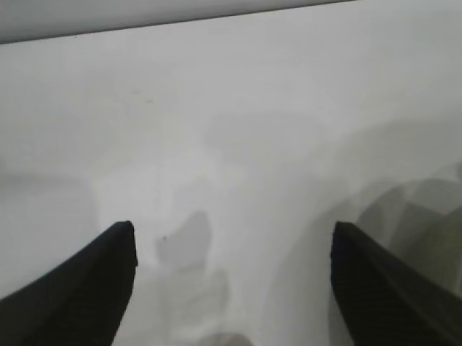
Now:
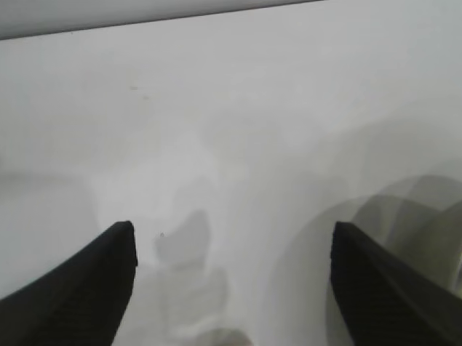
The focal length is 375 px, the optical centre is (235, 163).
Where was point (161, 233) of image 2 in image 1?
[164, 236]
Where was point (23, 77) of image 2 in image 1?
[25, 79]
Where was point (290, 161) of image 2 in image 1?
[292, 163]
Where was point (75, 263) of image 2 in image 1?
on the gripper
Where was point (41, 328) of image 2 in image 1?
on the gripper
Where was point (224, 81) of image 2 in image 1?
[225, 84]
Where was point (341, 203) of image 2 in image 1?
[343, 205]
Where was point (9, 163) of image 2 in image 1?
[11, 164]
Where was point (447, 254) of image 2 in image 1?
[451, 257]
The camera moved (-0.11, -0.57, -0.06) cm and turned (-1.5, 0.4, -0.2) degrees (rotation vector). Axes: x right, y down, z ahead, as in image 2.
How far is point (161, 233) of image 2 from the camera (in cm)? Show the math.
In image 1: (164, 236)
Lens distortion: small
Corrected for the turn = (164, 236) rotated by (1.5, -0.4, 0.2) degrees = (161, 226)
Parallax in y = 226 − 233 = -7 px, too small to triangulate
Depth by eye ≈ 24.3 cm
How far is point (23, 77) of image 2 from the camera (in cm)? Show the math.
In image 1: (25, 79)
Lens distortion: small
Corrected for the turn = (25, 79) rotated by (1.5, -0.4, 0.2) degrees = (21, 68)
Parallax in y = 68 − 77 = -9 px, too small to triangulate
Depth by eye ≈ 23.5 cm
